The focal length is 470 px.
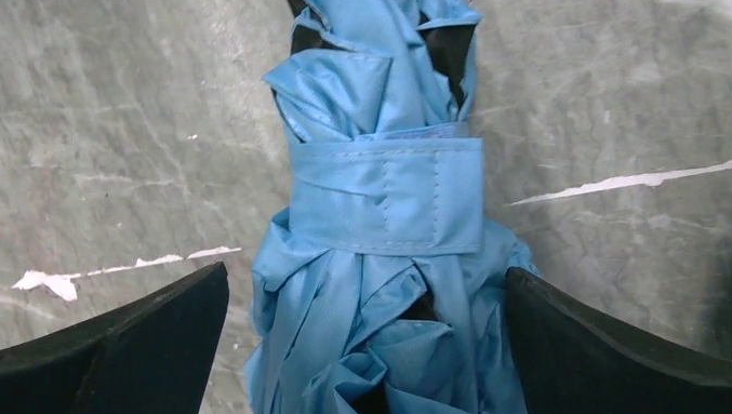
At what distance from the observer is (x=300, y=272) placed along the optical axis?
13.1 centimetres

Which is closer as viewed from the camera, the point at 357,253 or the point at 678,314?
the point at 357,253

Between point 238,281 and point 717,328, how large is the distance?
192 mm

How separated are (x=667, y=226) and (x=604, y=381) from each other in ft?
0.388

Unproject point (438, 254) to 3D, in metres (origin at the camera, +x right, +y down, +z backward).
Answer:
(0.019, 0.012, -0.121)

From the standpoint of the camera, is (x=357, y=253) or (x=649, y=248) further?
(x=649, y=248)

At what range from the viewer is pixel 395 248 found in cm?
12.1

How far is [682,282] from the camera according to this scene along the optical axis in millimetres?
172

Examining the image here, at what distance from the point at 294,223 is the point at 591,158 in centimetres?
11.2

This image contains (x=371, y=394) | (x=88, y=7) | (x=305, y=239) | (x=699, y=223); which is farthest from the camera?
(x=88, y=7)

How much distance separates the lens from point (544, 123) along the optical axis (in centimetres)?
17.2

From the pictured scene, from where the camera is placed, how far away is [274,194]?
0.634 ft

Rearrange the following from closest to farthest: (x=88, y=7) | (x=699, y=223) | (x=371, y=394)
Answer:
(x=371, y=394) → (x=699, y=223) → (x=88, y=7)

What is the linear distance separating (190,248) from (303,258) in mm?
94

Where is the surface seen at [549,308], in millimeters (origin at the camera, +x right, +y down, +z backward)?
(42, 23, -105)

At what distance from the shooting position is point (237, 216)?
0.198m

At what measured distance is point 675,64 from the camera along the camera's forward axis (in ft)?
0.529

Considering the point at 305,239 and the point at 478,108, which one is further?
the point at 478,108

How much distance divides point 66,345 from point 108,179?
13.7 cm

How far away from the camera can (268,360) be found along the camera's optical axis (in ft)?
0.443

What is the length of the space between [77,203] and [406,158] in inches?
6.48

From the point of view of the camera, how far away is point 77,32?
0.197 meters

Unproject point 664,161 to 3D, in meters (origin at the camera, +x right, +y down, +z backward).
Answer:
(0.109, -0.017, -0.167)
